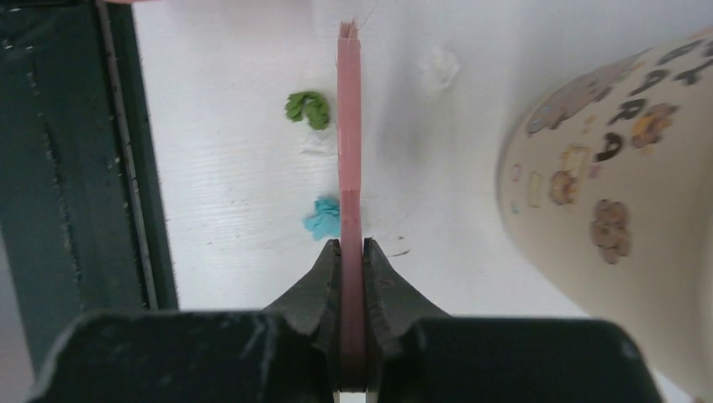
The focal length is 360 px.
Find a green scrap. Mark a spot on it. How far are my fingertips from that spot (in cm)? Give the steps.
Where the fingertips would meet: at (351, 245), depth ~ 14.9 cm
Green scrap: at (308, 104), depth ~ 32.6 cm
Forward = object depth - fingertip depth = 32.6 - 14.9 = 17.7 cm
Right of the fingertips ~ -4.1 cm
Down from the fingertips ~ -10.6 cm
Straight-line distance = sqrt(forward**2 + right**2 + down**2) = sqrt(17.7**2 + (-4.1)**2 + (-10.6)**2) = 21.0 cm
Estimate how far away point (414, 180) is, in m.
0.348
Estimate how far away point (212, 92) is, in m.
0.336
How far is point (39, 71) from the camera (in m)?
0.334
